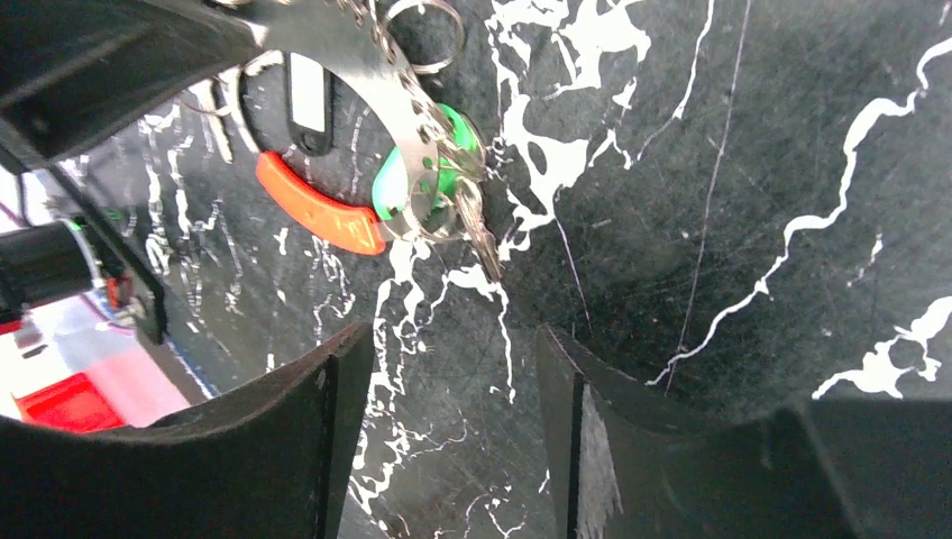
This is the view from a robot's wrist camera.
[request] Tell me whether the jaws would still fall short of the red grip at pixel <341, 224> once pushed 20 mm along their axis.
[reply] Yep.
[request] Right or left: which way to slide the gripper toward the red grip at pixel <341, 224>?
[reply] Left!
[request] How far ahead of your fingertips is the green-tagged key, counting only the way the gripper faces? (Unit: millimeters)
[reply] Approx. 44 mm.
[request] How much lateral travel brings the tool tip in line with the green-tagged key? (Unit: millimeters)
[reply] Should be 20 mm left.
